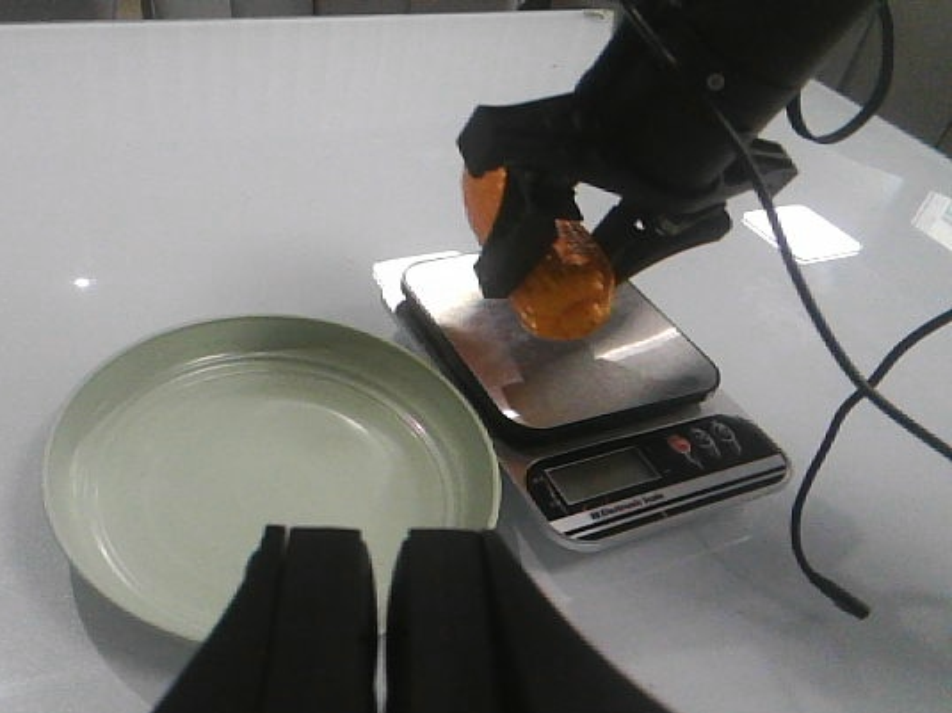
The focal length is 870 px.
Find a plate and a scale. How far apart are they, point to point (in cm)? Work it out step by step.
Plate: pixel (226, 427), depth ≈ 42.4 cm
Scale: pixel (618, 434), depth ≈ 43.5 cm
Difference across the image ≈ 19.3 cm
Depth difference = 43.5 − 42.4 = 1.1 cm
Straight-line distance = √(difference across the image² + depth difference²) = √(19.3² + 1.1²) = 19.3 cm
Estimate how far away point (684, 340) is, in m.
0.482
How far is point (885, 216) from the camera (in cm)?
71.7
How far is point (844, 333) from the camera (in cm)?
57.9
